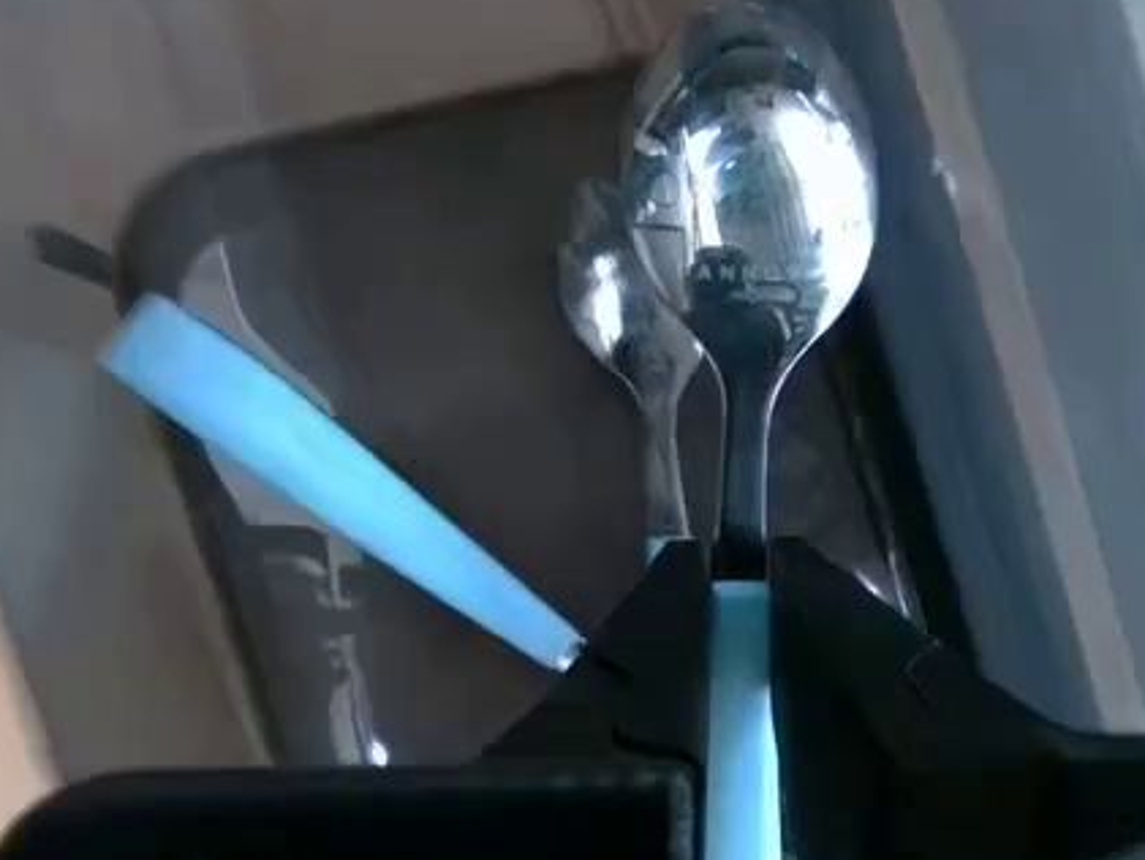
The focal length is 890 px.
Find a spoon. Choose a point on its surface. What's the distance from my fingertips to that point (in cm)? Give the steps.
Where the fingertips would meet: pixel (734, 581), depth: about 10.9 cm
Spoon: pixel (637, 336), depth: about 15.5 cm
Forward = object depth - fingertip depth = 15.5 - 10.9 = 4.6 cm
Right of the fingertips: about -1.3 cm
Down from the fingertips: about -3.5 cm
Straight-line distance = sqrt(forward^2 + right^2 + down^2) = sqrt(4.6^2 + (-1.3)^2 + (-3.5)^2) = 5.9 cm
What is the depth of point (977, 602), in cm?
17.2
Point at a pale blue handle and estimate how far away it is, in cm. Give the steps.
Pixel: (172, 357)
Edge pixels: (327, 521), (372, 456)
Size in the image = sqrt((372 - 327)^2 + (521 - 456)^2) = 79 px
Actual size: about 1.3 cm
Depth = focal length * actual size / size in the image = 890 * 1.3 / 79 = 14.6 cm
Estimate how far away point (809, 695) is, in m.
0.074
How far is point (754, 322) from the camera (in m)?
0.109
